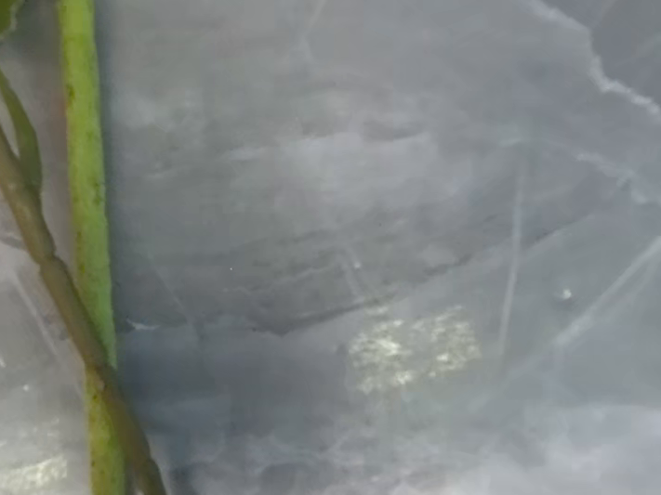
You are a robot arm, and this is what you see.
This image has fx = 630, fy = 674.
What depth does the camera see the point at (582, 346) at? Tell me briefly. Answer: 0.125 m.
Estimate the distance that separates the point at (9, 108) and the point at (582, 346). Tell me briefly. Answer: roughly 0.107 m
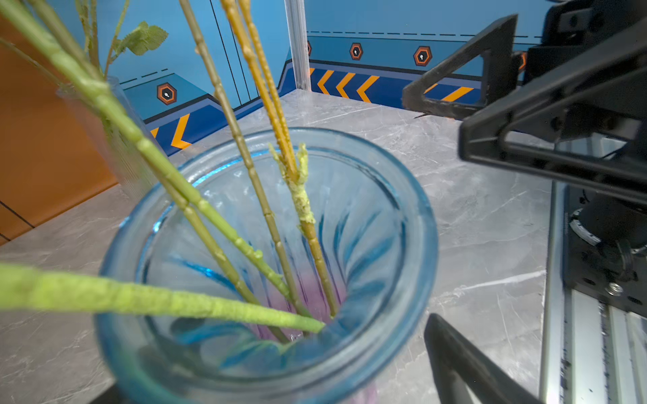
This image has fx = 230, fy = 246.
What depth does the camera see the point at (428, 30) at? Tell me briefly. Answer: 0.551 m.
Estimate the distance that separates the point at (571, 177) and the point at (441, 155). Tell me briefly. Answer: roughly 0.412 m
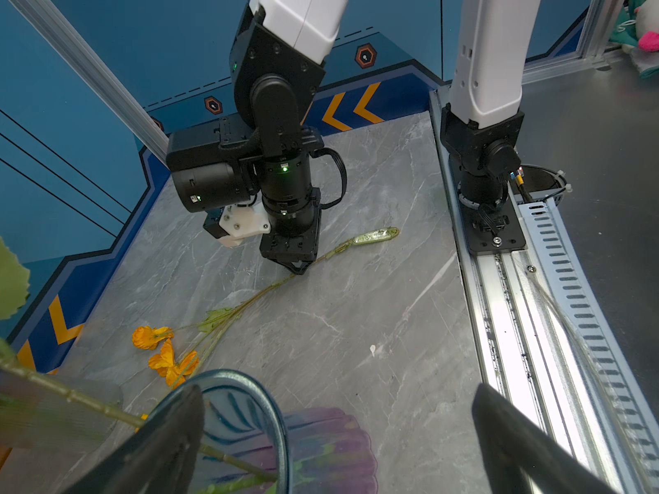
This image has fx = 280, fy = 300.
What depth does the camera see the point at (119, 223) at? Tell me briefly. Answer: 0.696 m.
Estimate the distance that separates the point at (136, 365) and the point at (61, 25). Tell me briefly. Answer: roughly 0.666 m
